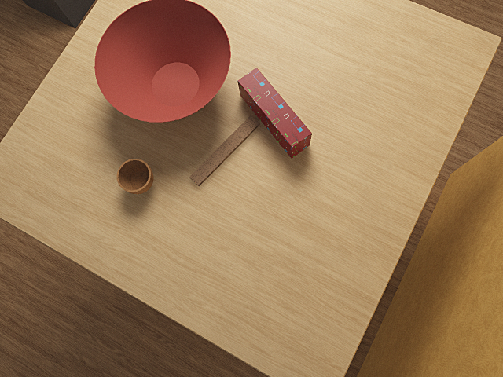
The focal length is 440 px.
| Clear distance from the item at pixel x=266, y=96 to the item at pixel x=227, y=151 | 0.7 centimetres |
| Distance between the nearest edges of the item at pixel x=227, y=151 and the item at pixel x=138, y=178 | 6.8 centimetres |
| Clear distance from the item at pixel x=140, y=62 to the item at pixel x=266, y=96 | 2.8 centimetres |
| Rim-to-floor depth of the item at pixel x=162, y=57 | 10.6 centimetres |
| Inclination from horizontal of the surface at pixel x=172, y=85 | 0° |
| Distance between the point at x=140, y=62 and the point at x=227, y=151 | 26.0 centimetres |
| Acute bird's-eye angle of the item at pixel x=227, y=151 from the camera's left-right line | 46° |
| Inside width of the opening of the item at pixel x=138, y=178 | 5.9 centimetres |
